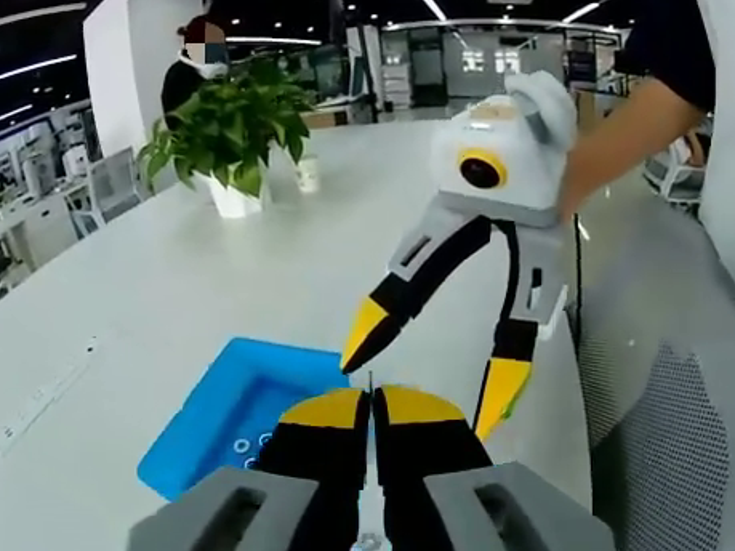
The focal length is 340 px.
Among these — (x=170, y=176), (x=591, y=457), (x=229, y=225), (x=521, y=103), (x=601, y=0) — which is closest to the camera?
(x=521, y=103)

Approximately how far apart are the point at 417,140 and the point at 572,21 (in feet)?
18.16

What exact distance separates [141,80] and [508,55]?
17.551ft

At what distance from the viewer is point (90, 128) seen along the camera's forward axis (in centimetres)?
367.0

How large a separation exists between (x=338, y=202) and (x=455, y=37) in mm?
5551

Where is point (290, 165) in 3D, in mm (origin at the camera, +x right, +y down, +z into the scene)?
(-259, -363, 1070)

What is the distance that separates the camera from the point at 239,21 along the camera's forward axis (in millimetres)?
3729

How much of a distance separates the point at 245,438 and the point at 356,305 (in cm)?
20.8

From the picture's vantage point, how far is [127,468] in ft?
0.72

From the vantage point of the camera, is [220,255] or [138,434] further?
[220,255]

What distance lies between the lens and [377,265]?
48.0 cm

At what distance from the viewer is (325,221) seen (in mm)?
629

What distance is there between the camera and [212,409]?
0.26m

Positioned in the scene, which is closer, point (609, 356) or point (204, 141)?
point (609, 356)

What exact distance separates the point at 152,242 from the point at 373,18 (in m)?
5.77

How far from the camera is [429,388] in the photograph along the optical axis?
0.29 m

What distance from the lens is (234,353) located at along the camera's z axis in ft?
0.96

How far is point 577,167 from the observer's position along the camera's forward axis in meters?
0.20

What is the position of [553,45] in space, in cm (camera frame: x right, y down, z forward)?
(316.5, -374.4, 405.8)

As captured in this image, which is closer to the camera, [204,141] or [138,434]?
[138,434]

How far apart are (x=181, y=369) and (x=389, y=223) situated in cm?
41.2

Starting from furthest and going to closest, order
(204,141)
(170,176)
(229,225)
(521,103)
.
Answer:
(170,176)
(229,225)
(204,141)
(521,103)

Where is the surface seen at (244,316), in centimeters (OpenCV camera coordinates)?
(-15.6, 5.5, 41.0)
